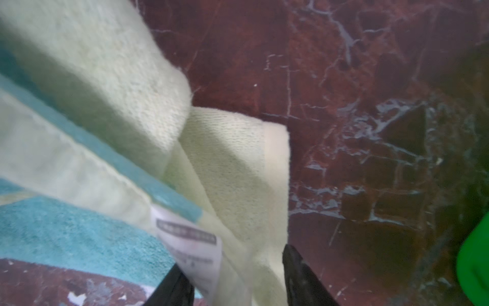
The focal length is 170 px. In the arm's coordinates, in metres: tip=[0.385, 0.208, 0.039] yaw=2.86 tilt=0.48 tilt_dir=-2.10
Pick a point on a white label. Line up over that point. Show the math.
White label: at (190, 243)
Going straight down, the gripper lands at: (231, 229)
Offset right in the image ~ -0.021 m
Offset up in the image ~ 0.016 m (measured in the arm's xy plane; from this camera angle, the point appears below the landing spot)
Image right, in the arm's axes = (cos(yaw), sin(yaw)) = (cos(2.86), sin(2.86)) = (-0.961, 0.278)
Image up, in the arm's axes = (-sin(yaw), cos(yaw)) = (-0.278, -0.961)
Move = offset right * image right + offset up * image up = -0.021 * (-0.961, 0.278) + 0.016 * (-0.278, -0.961) = (0.016, -0.021) m
New position = tip + move = (0.385, 0.208) + (0.016, -0.021) = (0.401, 0.187) m
Distance to move = sqrt(0.016**2 + (-0.021)**2) = 0.026 m
Lined up before moving (within 0.02 m)? 0.026 >= 0.02, so no
